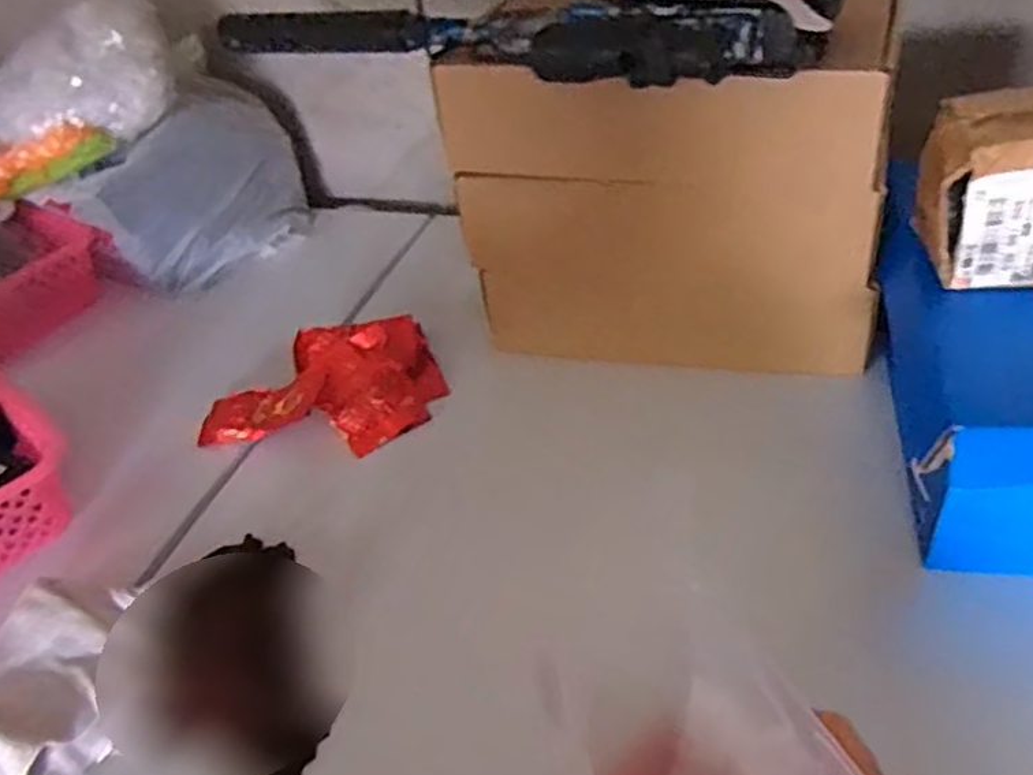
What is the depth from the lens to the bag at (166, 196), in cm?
87.8
